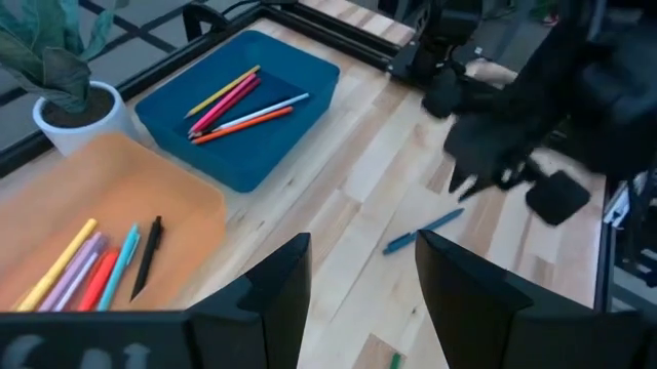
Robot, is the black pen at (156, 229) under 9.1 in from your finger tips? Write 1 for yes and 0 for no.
0
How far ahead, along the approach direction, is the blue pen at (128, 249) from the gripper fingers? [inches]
approx. 9.3 in
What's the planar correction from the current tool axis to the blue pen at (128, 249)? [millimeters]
left: 245 mm, down: 141 mm
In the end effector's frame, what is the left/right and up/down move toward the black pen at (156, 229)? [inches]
left: 8.8 in, down: 5.0 in
